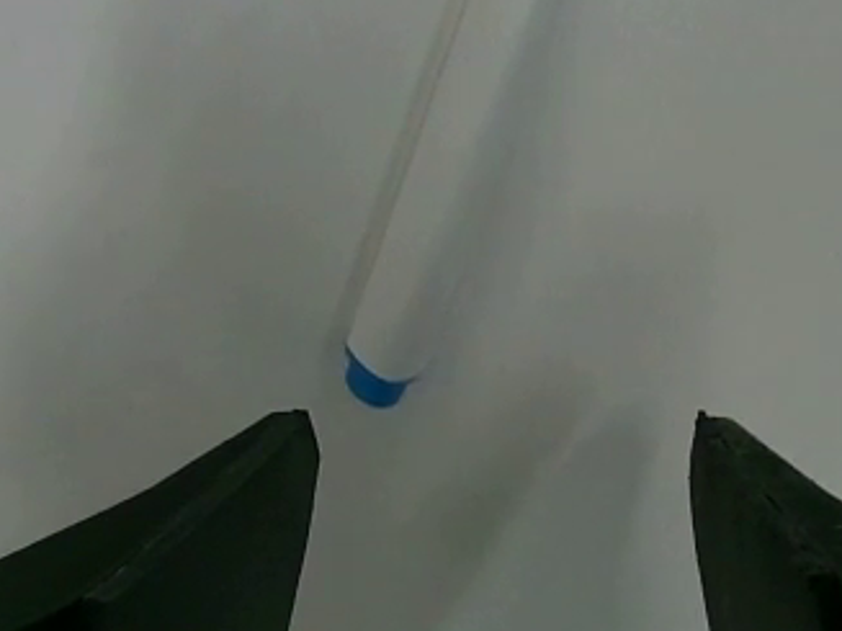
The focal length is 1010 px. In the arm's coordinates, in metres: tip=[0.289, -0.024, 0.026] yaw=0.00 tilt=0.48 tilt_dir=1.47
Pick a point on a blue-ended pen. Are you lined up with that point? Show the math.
Blue-ended pen: at (418, 243)
Where the gripper would land: (492, 374)
Error right in the picture ≈ -0.011 m
Error up in the picture ≈ 0.024 m
Picture right, in the arm's axes = (cos(yaw), sin(yaw)) = (cos(0.00), sin(0.00)) = (1.000, 0.000)
Picture up, in the arm's axes = (-sin(yaw), cos(yaw)) = (0.000, 1.000)
Move = error right × picture right + error up × picture up = -0.011 × (1.000, 0.000) + 0.024 × (0.000, 1.000) = (-0.011, 0.024) m
New position = tip + move = (0.289, -0.024) + (-0.011, 0.024) = (0.278, 0.000) m
Distance to move = √((-0.011)² + 0.024²) = 0.026 m
Lined up (within 0.02 m)? 0.026 ≥ 0.02, so no
